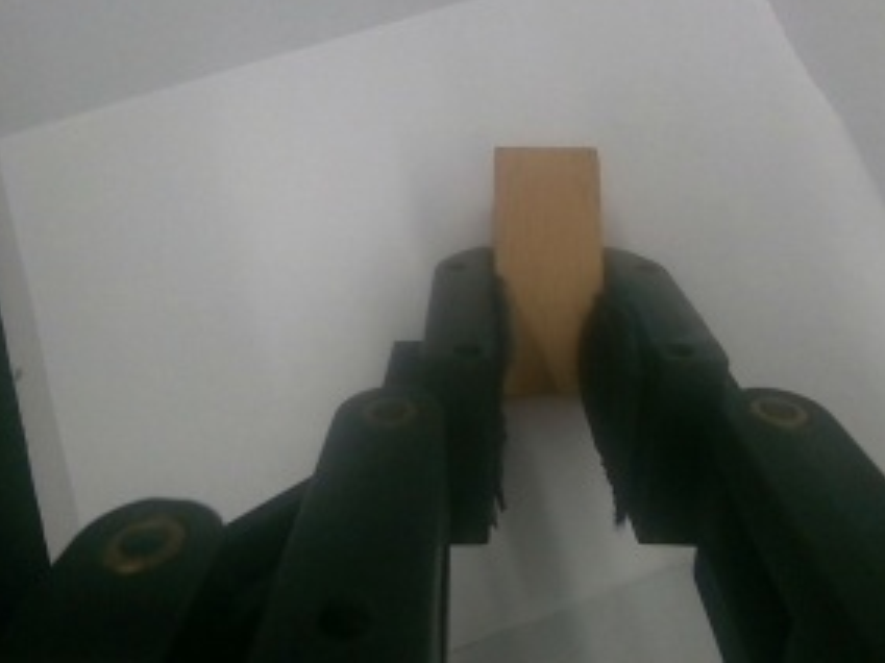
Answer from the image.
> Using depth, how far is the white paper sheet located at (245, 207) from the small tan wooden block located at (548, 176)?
My estimate is 0.057 metres.
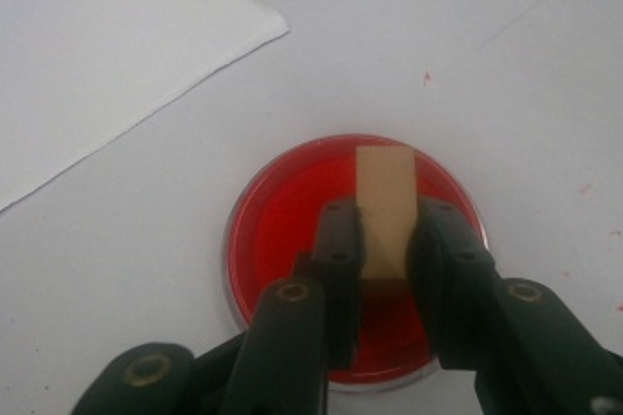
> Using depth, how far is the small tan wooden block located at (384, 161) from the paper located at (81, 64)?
My estimate is 0.135 metres.
